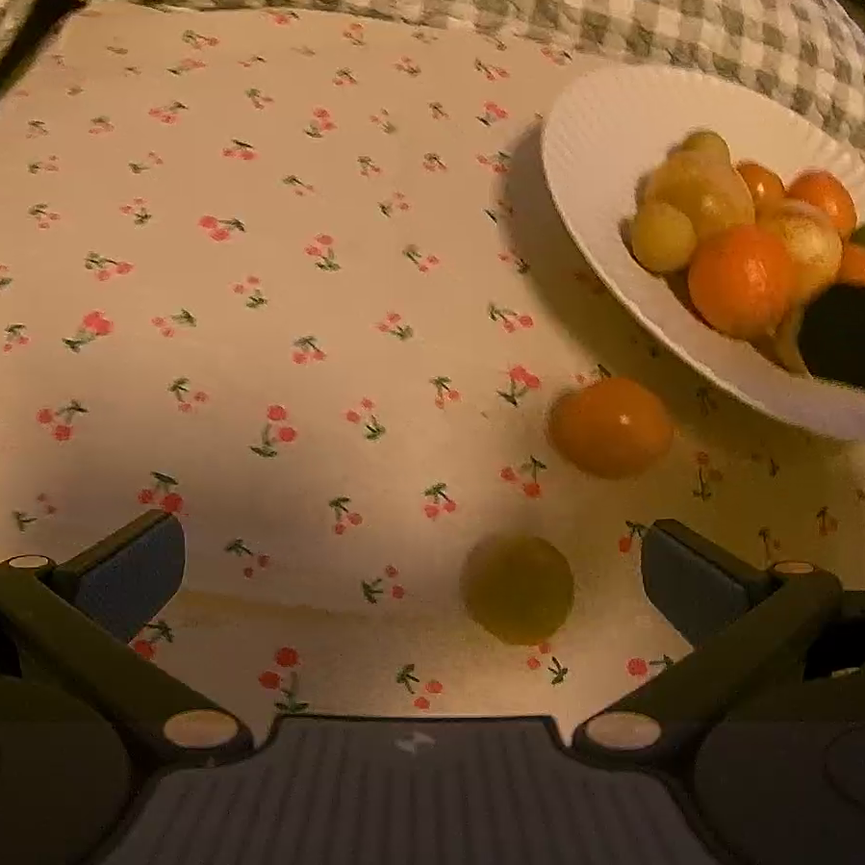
Input: Could the gripper sweep through the whole left half of the photo and hit the part of the cherry-print cloth seen at <205, 293>? Return JSON.
Output: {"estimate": "yes"}
Input: If the cherry-print cloth seen at <205, 293> slid sideways at a constant speed, which way, right or left, would get it out of the photo sooner? Return JSON.
Output: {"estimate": "left"}
Input: If x were measured leftward from the right edge, which of the orange fruit seen at <611, 425> and the image centre would have the higher x, the object or the centre? Return JSON.
Output: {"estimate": "the centre"}
